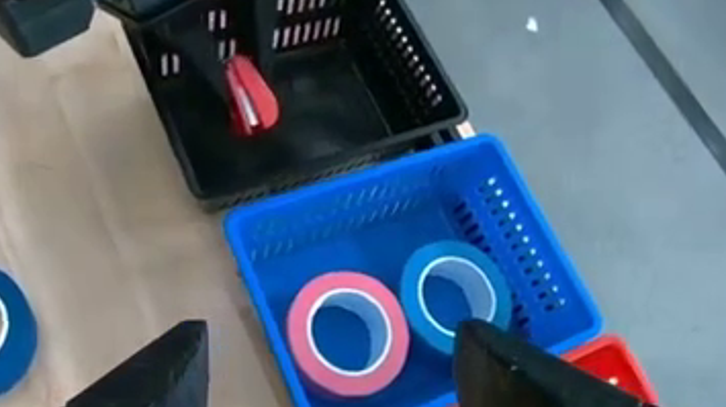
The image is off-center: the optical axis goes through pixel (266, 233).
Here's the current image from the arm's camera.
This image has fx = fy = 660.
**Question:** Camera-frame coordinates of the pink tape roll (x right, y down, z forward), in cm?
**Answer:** [3.6, 2.7, 32.4]

